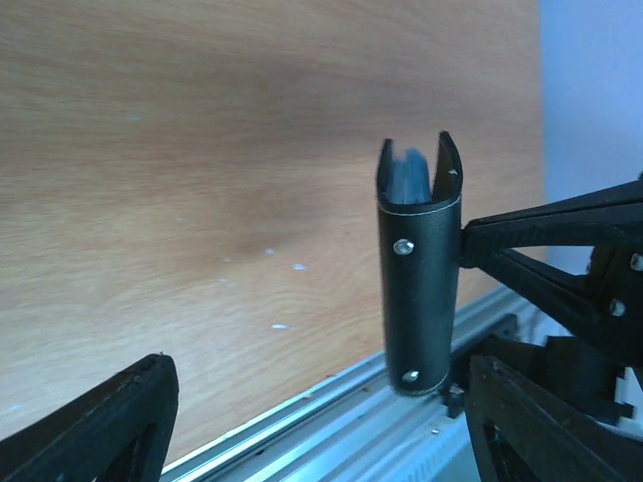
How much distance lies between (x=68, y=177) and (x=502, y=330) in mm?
515

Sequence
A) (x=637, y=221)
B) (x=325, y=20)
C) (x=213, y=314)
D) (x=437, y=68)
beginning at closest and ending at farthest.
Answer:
(x=637, y=221) → (x=213, y=314) → (x=325, y=20) → (x=437, y=68)

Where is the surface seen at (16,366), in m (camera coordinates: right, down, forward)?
(-0.140, 0.059, 0.180)

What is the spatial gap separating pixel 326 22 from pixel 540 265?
0.243 meters

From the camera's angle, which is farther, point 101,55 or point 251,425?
point 251,425

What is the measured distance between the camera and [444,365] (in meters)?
0.179

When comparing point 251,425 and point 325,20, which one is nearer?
point 251,425

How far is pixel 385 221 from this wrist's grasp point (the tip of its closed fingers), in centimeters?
6.3

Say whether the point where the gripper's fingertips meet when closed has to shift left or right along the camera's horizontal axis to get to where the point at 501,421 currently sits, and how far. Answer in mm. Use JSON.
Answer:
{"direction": "right", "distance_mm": 36}

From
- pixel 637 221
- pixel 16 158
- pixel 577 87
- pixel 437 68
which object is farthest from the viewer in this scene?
pixel 577 87

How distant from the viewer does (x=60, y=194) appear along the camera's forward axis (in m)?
0.191

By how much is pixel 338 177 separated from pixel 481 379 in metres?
0.247

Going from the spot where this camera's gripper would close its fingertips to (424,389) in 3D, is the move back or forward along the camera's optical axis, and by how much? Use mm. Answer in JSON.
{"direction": "forward", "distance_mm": 84}

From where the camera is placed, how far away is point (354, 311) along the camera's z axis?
0.338m

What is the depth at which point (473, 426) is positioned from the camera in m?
0.093

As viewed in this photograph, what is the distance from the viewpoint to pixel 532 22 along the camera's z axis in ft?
1.987

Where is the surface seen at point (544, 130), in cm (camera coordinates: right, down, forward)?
(37.4, -17.9, 64.5)

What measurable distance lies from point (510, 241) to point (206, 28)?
8.38 inches

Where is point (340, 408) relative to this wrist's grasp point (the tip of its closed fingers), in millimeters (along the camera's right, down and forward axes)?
(18, 110, 236)

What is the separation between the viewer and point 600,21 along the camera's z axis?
1.949ft

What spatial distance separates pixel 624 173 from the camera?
601 mm

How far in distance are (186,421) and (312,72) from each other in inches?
10.14

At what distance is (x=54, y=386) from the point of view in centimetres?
19.1

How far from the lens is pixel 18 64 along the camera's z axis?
179 mm

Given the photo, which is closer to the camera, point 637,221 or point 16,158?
point 637,221

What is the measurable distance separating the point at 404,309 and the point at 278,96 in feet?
0.619

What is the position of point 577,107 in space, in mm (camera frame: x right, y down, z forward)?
(418, -210, 629)
